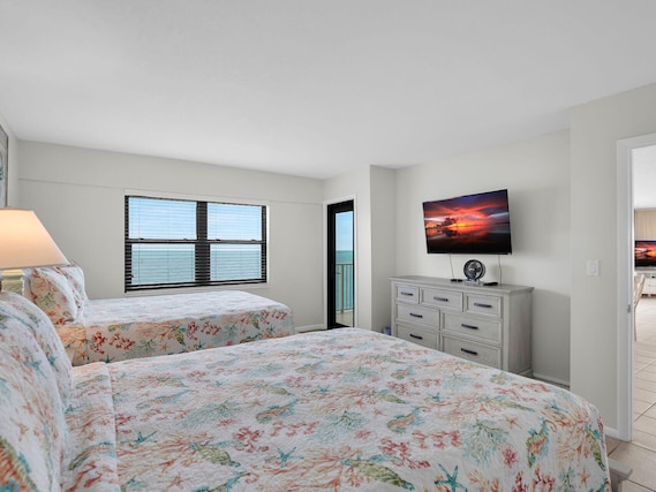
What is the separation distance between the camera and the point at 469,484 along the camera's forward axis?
0.94 m

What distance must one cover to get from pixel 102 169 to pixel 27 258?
2616mm

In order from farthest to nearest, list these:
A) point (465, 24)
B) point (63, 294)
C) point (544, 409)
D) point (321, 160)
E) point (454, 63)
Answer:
point (321, 160) → point (63, 294) → point (454, 63) → point (465, 24) → point (544, 409)

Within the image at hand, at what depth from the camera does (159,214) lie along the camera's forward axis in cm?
464

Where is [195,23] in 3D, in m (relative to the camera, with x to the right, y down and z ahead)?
(-0.65, -1.10, 1.83)

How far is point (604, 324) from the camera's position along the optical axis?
8.32 ft

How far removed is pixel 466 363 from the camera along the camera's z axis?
175 centimetres

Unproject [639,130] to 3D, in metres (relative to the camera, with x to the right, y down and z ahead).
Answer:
(2.08, -0.77, 2.37)

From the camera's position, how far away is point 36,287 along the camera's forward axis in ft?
8.23

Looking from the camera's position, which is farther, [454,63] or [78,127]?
[78,127]

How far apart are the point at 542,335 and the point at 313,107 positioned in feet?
9.76

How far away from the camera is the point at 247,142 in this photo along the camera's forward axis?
3.79m

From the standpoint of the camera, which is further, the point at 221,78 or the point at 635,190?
the point at 635,190

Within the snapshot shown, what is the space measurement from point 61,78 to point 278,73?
1422 mm

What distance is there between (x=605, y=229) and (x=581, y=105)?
3.10ft

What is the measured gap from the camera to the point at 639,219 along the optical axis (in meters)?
9.00

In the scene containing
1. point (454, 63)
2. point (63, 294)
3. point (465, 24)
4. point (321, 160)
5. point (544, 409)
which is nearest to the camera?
point (544, 409)

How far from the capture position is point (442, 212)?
425 centimetres

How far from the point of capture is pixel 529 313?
138 inches

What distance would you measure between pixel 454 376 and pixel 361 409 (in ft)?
1.71

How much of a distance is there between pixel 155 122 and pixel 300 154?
5.14 feet

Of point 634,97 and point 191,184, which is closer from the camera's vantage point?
point 634,97

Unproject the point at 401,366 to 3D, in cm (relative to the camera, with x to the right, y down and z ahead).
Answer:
(35, 57, 172)
